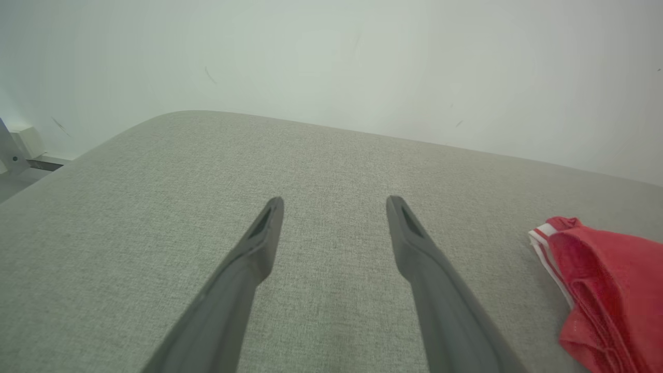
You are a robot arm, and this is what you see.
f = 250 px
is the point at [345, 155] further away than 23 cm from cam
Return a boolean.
true
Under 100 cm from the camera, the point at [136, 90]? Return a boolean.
true
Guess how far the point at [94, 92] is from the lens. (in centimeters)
Approximately 57.7 cm.
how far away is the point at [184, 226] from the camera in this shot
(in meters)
The point at [184, 226] sits about 0.209 m away.
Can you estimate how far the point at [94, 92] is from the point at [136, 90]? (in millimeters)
113 mm or so.
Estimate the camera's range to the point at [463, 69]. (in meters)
The depth is 0.521 m.
